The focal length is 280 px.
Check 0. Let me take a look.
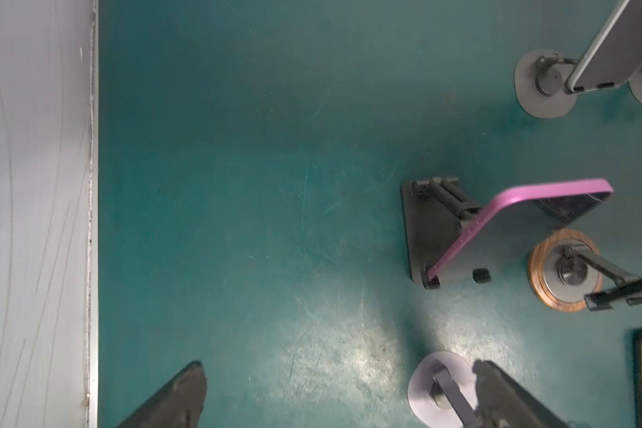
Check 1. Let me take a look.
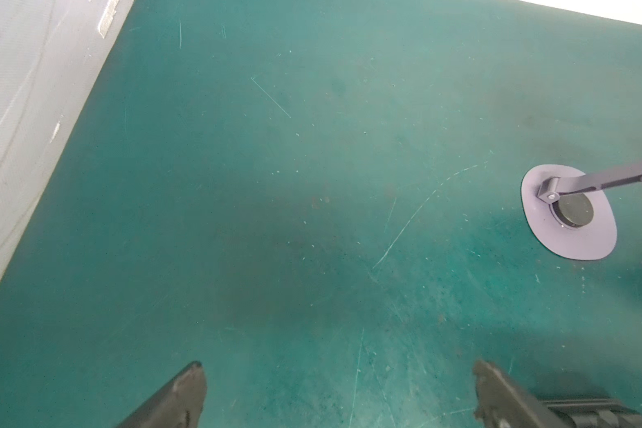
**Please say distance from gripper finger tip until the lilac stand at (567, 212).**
Roughly 9.5 in.

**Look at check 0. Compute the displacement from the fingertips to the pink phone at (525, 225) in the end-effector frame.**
5.0 in right, 0.2 in up and 4.0 in forward.

